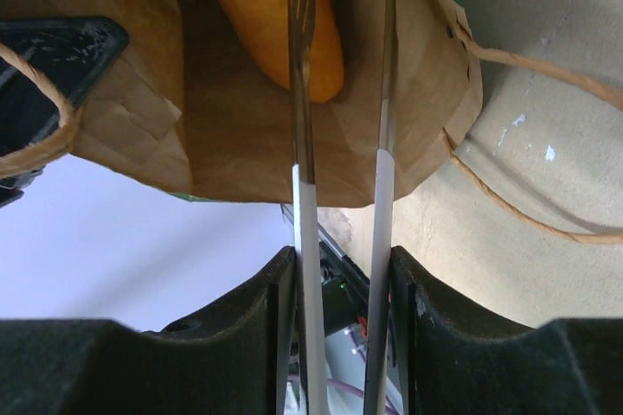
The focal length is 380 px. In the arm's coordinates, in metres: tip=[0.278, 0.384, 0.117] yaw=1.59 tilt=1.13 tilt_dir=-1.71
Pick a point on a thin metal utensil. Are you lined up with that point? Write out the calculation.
Thin metal utensil: pixel (311, 389)
Where the gripper would land if lowered straight down: (533, 182)
Gap right in the picture ≈ 0.041 m (measured in the arm's xy plane; from this camera angle, the point appears left of the landing spot)
Gap up in the picture ≈ -0.008 m
Picture right, in the arm's axes = (cos(yaw), sin(yaw)) = (cos(1.59), sin(1.59)) = (-0.019, 1.000)
Picture up, in the arm's axes = (-sin(yaw), cos(yaw)) = (-1.000, -0.019)
Move = gap right × picture right + gap up × picture up = 0.041 × (-0.019, 1.000) + (-0.008) × (-1.000, -0.019) = (0.007, 0.041) m
New position = tip + move = (0.278, 0.384) + (0.007, 0.041) = (0.285, 0.425) m
Distance to move = √(0.007² + 0.041²) = 0.042 m
Lined up (within 0.02 m)? 0.042 ≥ 0.02, so no
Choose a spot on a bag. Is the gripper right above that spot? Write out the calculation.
Bag: pixel (222, 160)
Where the gripper would land if lowered straight down: (533, 182)
Gap right in the picture ≈ -0.101 m
Gap up in the picture ≈ -0.010 m (measured in the arm's xy plane; from this camera angle, the point appears above the landing spot)
Picture right, in the arm's axes = (cos(yaw), sin(yaw)) = (cos(1.59), sin(1.59)) = (-0.019, 1.000)
Picture up, in the arm's axes = (-sin(yaw), cos(yaw)) = (-1.000, -0.019)
Move = gap right × picture right + gap up × picture up = -0.101 × (-0.019, 1.000) + (-0.010) × (-1.000, -0.019) = (0.012, -0.101) m
New position = tip + move = (0.278, 0.384) + (0.012, -0.101) = (0.290, 0.283) m
Distance to move = √(0.012² + (-0.101)²) = 0.102 m
Lined up (within 0.02 m)? 0.102 ≥ 0.02, so no
